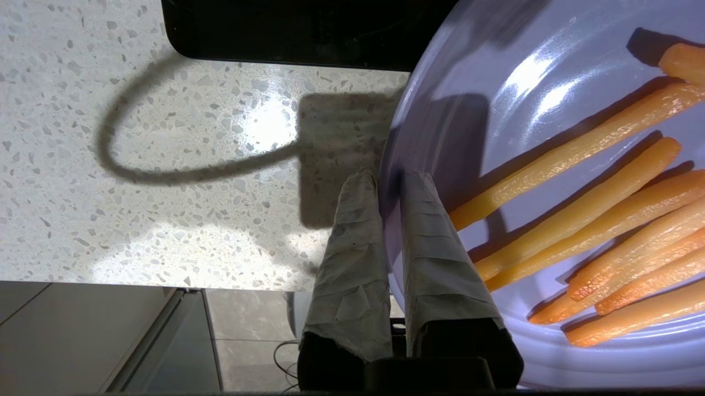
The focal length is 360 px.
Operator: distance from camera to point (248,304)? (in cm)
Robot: 124.6
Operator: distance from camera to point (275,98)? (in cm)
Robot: 12.6
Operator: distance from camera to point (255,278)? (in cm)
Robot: 16.0
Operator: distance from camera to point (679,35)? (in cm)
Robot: 11.6
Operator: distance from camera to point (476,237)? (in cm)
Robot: 15.2
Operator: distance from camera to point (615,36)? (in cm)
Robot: 11.8
